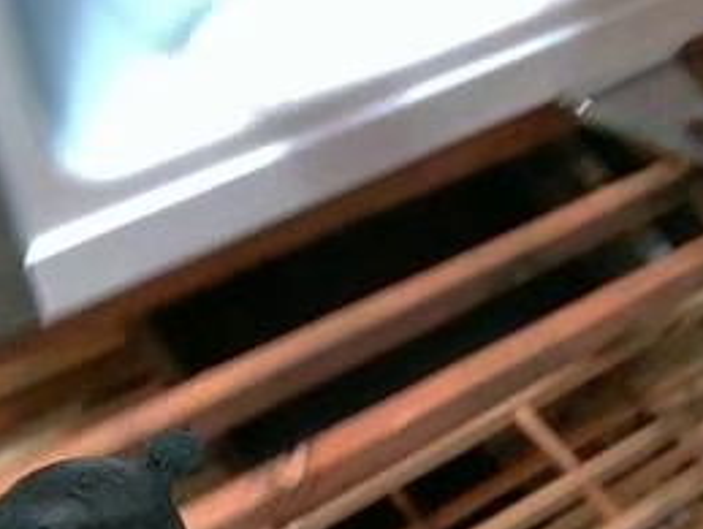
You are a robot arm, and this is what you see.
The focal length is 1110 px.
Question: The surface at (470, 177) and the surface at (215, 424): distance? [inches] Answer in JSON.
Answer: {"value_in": 4.7}

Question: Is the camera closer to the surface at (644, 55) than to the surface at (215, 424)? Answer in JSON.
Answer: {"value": false}

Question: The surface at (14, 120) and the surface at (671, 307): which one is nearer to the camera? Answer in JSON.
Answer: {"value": "surface at (14, 120)"}

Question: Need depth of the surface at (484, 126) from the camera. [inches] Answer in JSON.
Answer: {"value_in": 11.9}

